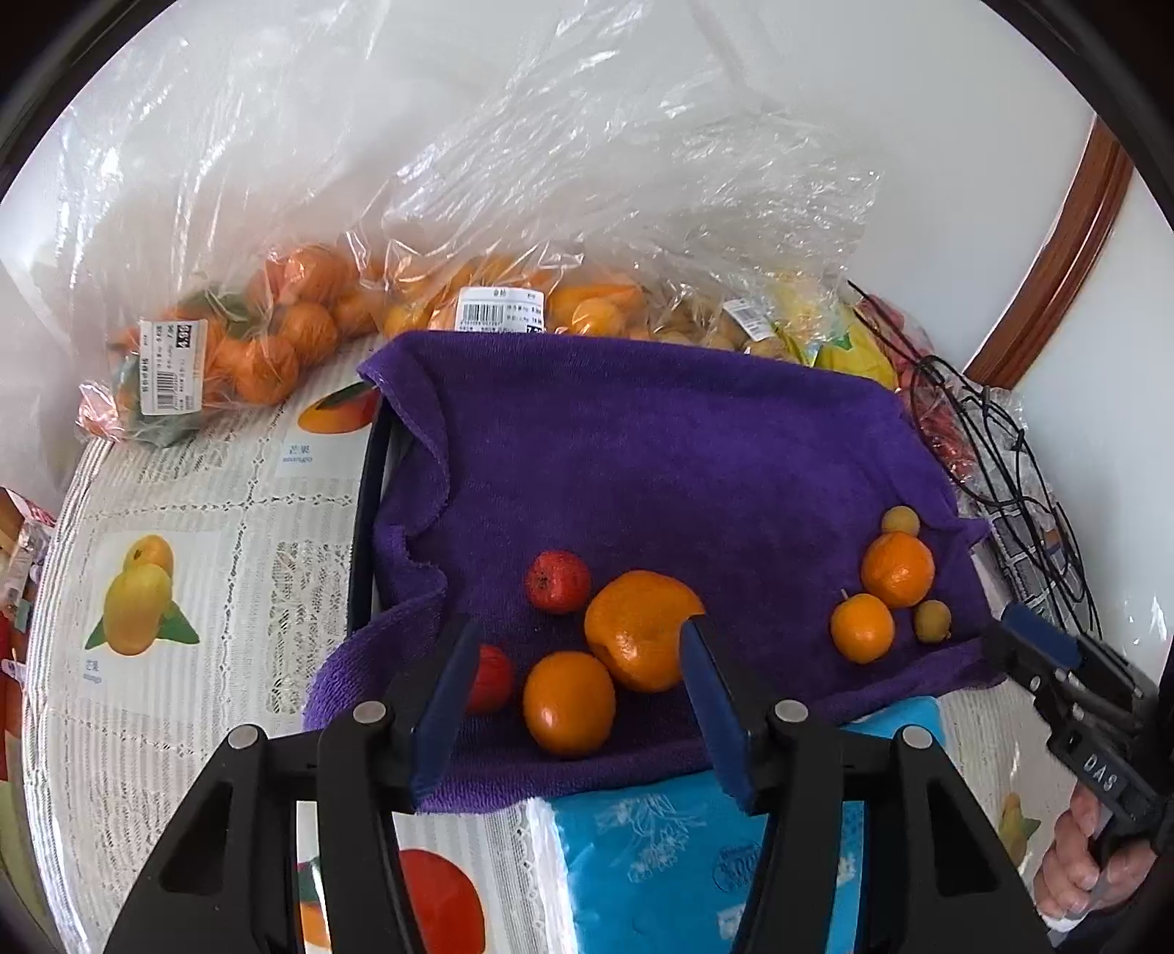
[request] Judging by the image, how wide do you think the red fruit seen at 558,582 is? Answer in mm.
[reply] Best guess: 26 mm.
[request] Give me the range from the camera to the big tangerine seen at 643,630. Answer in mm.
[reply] Maybe 145 mm.
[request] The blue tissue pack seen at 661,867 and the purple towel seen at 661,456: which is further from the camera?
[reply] It's the purple towel.
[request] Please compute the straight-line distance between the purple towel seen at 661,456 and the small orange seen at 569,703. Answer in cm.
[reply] About 14.5 cm.
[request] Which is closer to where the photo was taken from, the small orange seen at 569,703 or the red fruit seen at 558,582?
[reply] The small orange, I think.
